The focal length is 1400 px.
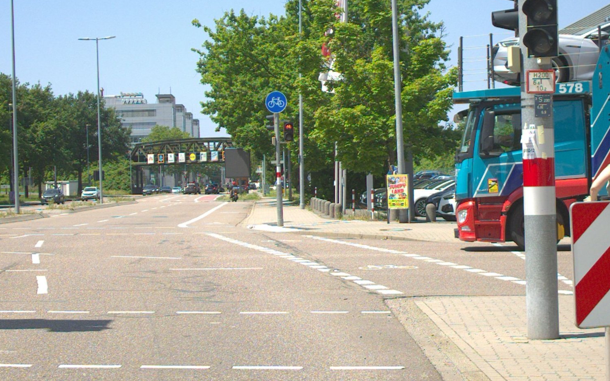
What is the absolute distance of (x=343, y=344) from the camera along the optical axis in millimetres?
12395

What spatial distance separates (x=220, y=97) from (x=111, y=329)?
5907 centimetres

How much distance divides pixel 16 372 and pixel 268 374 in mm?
1895

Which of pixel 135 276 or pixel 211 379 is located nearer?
pixel 211 379

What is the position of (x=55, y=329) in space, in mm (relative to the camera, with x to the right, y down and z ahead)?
(-2371, 1313, 13275)

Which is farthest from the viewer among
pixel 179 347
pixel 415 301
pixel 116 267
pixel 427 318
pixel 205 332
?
pixel 116 267

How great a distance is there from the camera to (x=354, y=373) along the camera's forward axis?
10.5 meters

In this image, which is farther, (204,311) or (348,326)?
(204,311)

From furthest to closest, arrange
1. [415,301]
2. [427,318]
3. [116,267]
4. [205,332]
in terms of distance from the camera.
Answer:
[116,267], [415,301], [427,318], [205,332]

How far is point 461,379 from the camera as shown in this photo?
10.3 metres

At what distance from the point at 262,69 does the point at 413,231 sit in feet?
135

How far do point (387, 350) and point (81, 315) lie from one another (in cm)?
402

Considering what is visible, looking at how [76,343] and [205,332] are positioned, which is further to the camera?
[205,332]

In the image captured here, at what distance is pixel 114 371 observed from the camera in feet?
34.9

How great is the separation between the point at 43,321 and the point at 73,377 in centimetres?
386

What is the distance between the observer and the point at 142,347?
39.2ft

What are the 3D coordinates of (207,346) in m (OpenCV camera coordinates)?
(-0.84, 1.34, 12.08)

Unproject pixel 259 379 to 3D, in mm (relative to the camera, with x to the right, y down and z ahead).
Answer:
(-332, 1370, 10211)

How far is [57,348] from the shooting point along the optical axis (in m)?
12.0

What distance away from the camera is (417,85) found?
40610 mm

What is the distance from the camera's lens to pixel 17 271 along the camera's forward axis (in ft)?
69.5

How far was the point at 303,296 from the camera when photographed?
16.7m

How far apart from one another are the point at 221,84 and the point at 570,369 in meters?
60.0
